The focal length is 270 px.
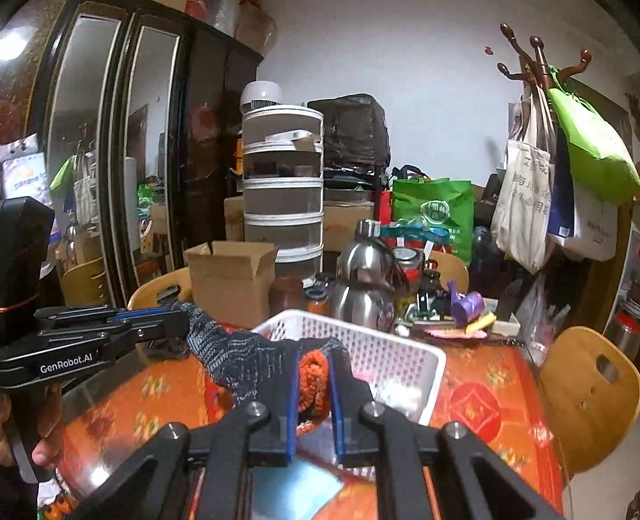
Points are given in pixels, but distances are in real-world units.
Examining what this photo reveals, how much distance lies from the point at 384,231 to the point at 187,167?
92.5cm

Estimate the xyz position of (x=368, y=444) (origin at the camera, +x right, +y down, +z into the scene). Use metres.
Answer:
(0.014, 0.051, 0.062)

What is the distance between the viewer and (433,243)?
1100mm

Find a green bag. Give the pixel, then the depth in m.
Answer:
(433, 217), 1.091 m

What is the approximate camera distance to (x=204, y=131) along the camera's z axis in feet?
3.653

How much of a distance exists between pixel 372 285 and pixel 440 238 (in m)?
0.676

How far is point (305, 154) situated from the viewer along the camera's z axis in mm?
718

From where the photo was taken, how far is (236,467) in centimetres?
4.9

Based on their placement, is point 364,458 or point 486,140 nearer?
point 364,458

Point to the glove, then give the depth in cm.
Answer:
(245, 357), 15.3 cm

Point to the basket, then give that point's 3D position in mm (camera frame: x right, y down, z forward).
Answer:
(398, 357), at (133, 162, 416)

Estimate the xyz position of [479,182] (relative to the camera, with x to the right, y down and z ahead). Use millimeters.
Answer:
(885, -451, 1267)

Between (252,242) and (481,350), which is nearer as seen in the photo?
(481,350)

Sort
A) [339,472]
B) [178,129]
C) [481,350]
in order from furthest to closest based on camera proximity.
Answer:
[178,129] > [481,350] > [339,472]

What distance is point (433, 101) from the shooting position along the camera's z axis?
1253 mm

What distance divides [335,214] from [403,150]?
634mm

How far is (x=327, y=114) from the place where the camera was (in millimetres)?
1091

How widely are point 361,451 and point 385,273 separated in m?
0.511

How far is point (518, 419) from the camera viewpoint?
332 mm

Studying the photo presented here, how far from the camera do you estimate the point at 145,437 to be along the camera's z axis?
0.301 metres
